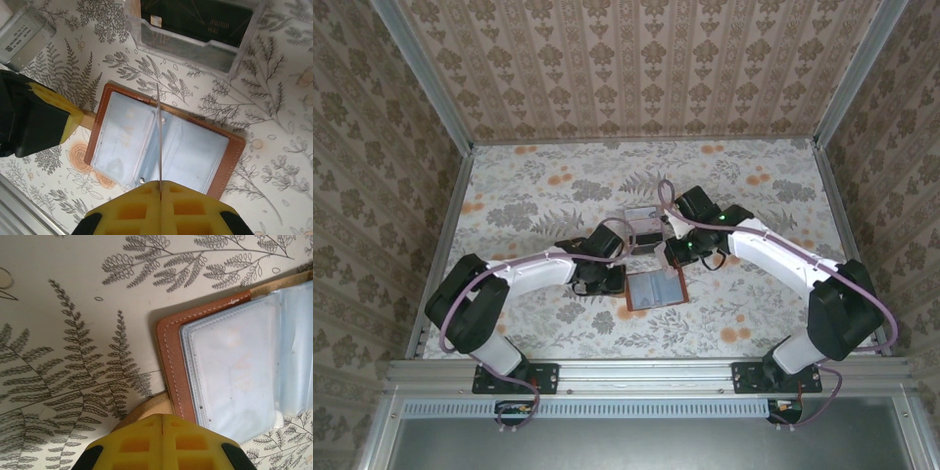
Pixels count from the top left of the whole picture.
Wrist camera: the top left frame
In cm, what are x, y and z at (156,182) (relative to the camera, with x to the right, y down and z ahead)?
(-0.1, 3.0, 8.7)

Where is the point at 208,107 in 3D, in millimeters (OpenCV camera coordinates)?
(49, -9, 187)

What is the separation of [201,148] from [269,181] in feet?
0.22

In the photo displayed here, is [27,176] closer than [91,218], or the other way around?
[91,218]

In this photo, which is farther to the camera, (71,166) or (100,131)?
(71,166)

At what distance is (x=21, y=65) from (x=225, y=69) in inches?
6.34

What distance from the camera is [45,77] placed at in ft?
0.82

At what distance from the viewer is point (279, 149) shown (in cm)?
17.0

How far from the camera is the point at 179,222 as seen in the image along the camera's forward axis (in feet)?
0.19

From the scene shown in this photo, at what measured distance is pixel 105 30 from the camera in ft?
0.71

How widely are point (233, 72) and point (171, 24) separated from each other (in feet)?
0.23

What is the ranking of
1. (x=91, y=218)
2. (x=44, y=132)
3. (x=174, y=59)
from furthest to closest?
(x=174, y=59)
(x=44, y=132)
(x=91, y=218)

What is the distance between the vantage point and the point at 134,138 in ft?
0.66

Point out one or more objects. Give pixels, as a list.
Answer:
- credit card (159, 132)

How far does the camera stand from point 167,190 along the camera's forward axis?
0.08 meters

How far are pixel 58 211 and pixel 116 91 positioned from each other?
19.5 centimetres

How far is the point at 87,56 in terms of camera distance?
0.744 feet

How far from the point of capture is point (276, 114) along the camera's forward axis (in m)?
0.17
